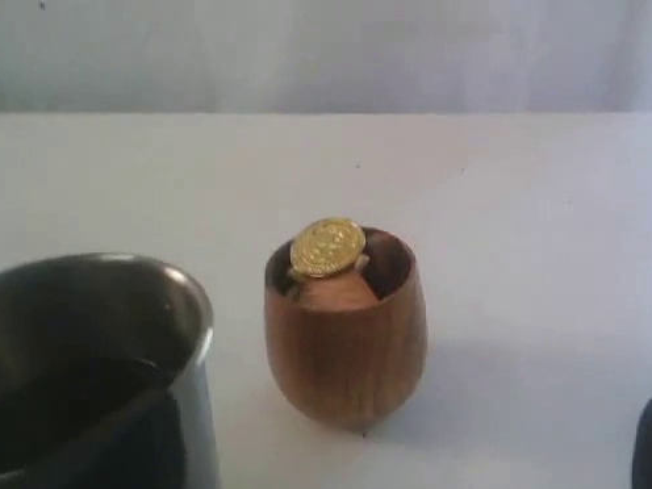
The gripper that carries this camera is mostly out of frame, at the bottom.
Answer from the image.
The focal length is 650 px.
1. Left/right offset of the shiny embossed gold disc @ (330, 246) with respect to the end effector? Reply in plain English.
Probably 1.3 inches to the left.
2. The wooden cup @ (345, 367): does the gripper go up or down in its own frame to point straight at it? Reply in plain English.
In the tool frame, pointing straight at the wooden cup @ (345, 367) requires the gripper to move down.
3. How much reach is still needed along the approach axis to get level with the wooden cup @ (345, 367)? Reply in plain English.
About 5.2 inches along the axis.
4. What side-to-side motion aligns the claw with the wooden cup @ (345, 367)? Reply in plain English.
Roughly 0.9 inches to the left for the wooden cup @ (345, 367).
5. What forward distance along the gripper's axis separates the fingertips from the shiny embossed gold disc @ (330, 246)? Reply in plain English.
Still 6.9 inches.
